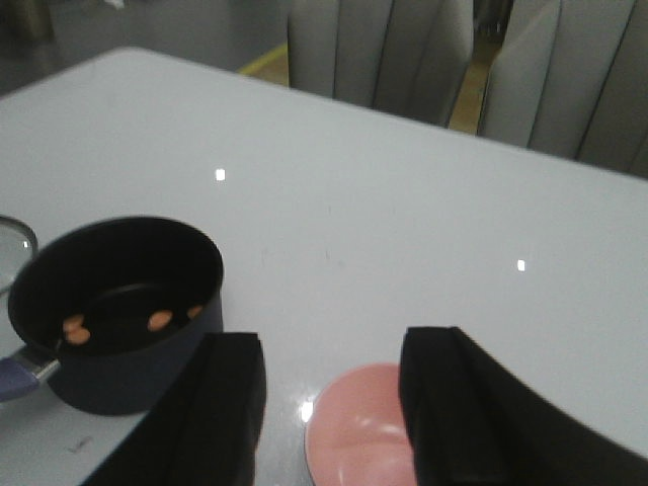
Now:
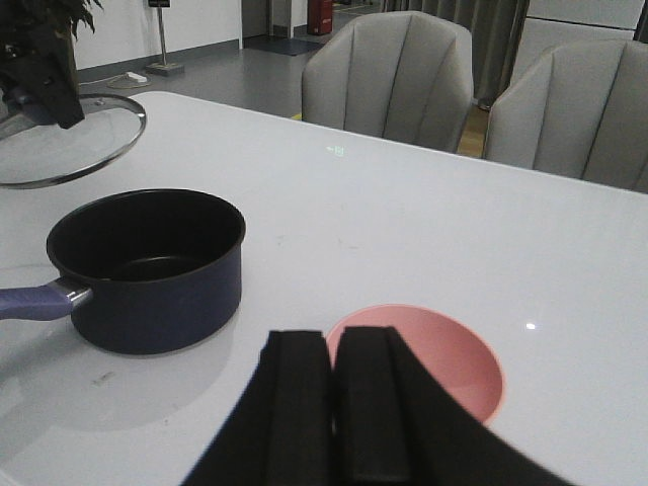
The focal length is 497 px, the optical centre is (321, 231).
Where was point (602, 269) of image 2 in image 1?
[599, 283]
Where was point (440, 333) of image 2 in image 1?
hidden
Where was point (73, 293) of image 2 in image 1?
[39, 367]
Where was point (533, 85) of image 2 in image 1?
[536, 40]
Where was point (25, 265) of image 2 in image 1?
out of view
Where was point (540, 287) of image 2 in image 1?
[534, 308]
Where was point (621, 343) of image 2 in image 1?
[613, 379]
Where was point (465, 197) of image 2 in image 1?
[459, 191]
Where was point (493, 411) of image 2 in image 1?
out of view
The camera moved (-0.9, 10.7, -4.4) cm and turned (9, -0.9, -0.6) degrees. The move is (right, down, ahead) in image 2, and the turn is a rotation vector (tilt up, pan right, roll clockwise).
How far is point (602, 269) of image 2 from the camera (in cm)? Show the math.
Match in image 1: (599, 283)
Lens distortion: small
Without the rotation = (599, 283) rotated by (-9, 0.9, 0.6) degrees = (617, 368)
Parallax in y = 368 − 269 = 99 px
Pixels from centre = 368 − 231 = 137 px
Depth = (focal length × move down − pixels from centre × move ahead) ÷ parallax = (497 × 10.7 − 137 × (-4.4)) ÷ 99 = (5317.9 − (-602.8)) ÷ 99 = 5920.7 ÷ 99 = 59.8 cm
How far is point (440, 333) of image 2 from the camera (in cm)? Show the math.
Match in image 1: hidden, so can't triangulate
Estimated depth ≈ 41.6 cm
